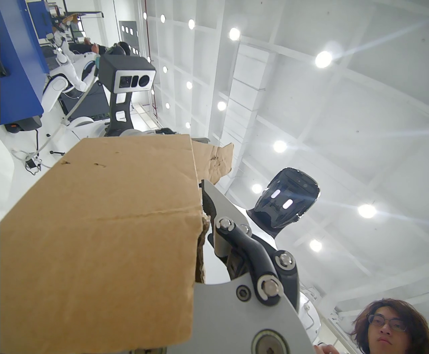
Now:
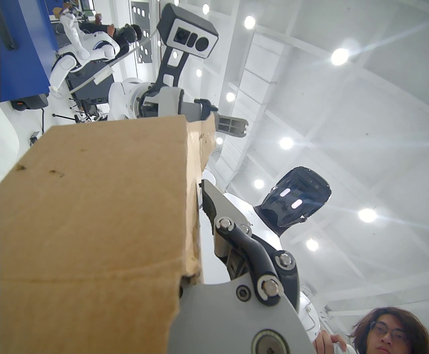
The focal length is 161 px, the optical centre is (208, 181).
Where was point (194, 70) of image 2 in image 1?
[185, 82]
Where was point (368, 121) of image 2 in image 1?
[357, 119]
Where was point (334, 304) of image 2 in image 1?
[344, 304]
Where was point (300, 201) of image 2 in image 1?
[291, 201]
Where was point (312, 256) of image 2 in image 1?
[317, 257]
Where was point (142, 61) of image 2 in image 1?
hidden
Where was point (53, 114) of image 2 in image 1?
[47, 135]
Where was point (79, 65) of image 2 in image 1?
[71, 86]
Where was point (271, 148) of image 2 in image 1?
[266, 152]
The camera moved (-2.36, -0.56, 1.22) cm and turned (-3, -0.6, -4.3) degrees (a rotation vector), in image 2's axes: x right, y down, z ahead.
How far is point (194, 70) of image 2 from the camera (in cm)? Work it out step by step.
Match in image 1: (185, 82)
Lens distortion: small
With the camera's turn undone = (185, 82) rotated by (3, 0.6, 4.3) degrees = (194, 69)
Disparity in y = 69 - 70 = -1 px, too small to triangulate
Depth ≈ 676.9 cm
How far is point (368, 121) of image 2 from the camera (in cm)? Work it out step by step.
Match in image 1: (357, 119)
Lens distortion: too large to triangulate
Depth ≈ 360.2 cm
